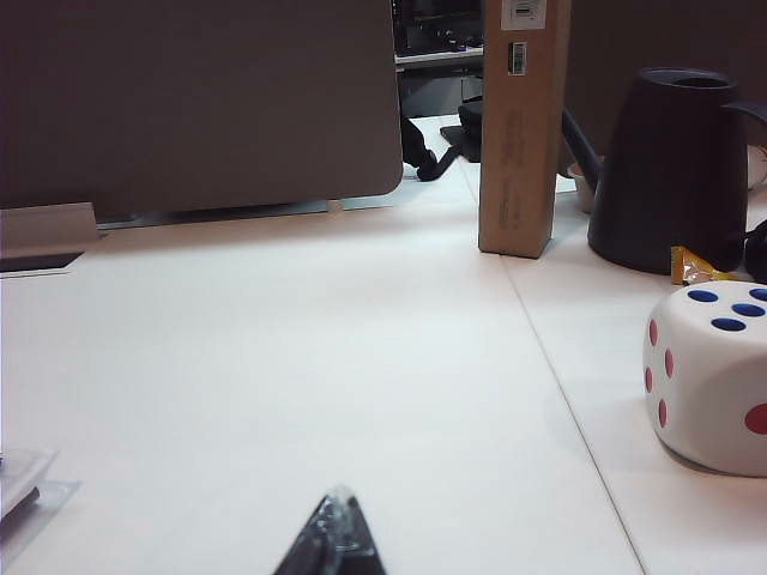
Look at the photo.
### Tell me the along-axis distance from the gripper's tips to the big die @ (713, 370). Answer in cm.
About 15.3 cm.

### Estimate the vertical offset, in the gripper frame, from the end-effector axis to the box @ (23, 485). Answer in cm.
17.5 cm down.

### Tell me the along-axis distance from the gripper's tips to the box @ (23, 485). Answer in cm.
About 13.7 cm.

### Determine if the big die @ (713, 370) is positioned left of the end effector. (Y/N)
N.

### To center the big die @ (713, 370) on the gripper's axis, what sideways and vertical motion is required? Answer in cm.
16.7 cm to the right / 9.8 cm down.

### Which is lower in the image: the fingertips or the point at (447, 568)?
The point at (447, 568).

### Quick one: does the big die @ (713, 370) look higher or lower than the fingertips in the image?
Higher.

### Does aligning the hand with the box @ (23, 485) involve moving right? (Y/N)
N.

